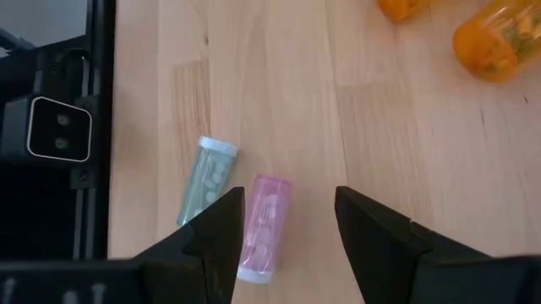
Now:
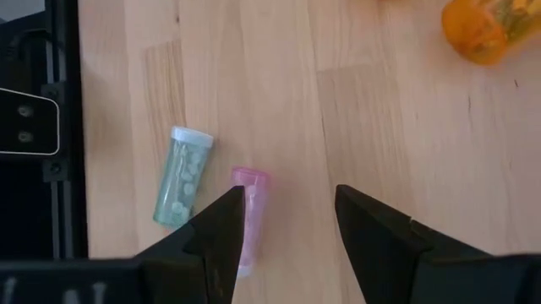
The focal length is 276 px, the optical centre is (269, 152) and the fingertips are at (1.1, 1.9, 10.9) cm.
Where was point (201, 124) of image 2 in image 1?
[226, 136]
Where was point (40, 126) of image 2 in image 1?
[75, 134]
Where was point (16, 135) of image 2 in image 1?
[53, 142]
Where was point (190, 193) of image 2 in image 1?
[212, 201]
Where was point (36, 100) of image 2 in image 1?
[73, 111]
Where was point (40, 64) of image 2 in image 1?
[77, 79]
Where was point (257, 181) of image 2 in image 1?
[279, 189]
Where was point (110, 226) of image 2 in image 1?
[131, 232]
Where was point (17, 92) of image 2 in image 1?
[57, 102]
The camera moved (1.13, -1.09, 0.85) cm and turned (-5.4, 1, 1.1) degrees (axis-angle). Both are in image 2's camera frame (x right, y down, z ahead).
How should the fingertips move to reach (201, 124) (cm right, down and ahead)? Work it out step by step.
In image 1: (226, 136)
Lens distortion: small
Corrected for the turn = (226, 136) rotated by (5.4, -1, -1.1) degrees = (220, 110)
Parallax in x = 220 - 201 = 19 px
Pixels from centre = 220 - 269 = -49 px
Depth = (focal length * move right - pixels from centre * move ahead) / parallax = (276 * 1.13 - (-49) * 0.85) / 19 = (311.88 - (-41.65)) / 19 = 353.53 / 19 = 18.6 cm
Right of the camera = (x - centre x) * depth / focal length = (201 - 269) * 18.6 / 276 = -4.6 cm
Down from the camera = (y - centre y) * depth / focal length = (124 - 152) * 18.6 / 276 = -1.9 cm
Offset = (right, down, depth) - fingertips = (-4.6, -1.9, 18.6) - (1.1, 1.9, 10.9) = (-5.7, -3.8, 7.7) cm
If I closed now, would that point be between the fingertips? no
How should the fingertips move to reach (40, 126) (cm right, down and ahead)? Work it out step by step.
In image 1: (75, 134)
Lens distortion: small
Corrected for the turn = (75, 134) rotated by (5.4, -1, -1.1) degrees = (65, 111)
Parallax in x = 65 - 40 = 25 px
Pixels from centre = 65 - 269 = -204 px
Depth = (focal length * move right - pixels from centre * move ahead) / parallax = (276 * 1.13 - (-204) * 0.85) / 25 = (311.88 - (-173.4)) / 25 = 485.28 / 25 = 19.4 cm
Right of the camera: about -16.3 cm
Down from the camera: about -1.9 cm
Offset = (right, down, depth) - fingertips = (-16.3, -1.9, 19.4) - (1.1, 1.9, 10.9) = (-17.4, -3.8, 8.5) cm
If I closed now, would that point be between the fingertips? no
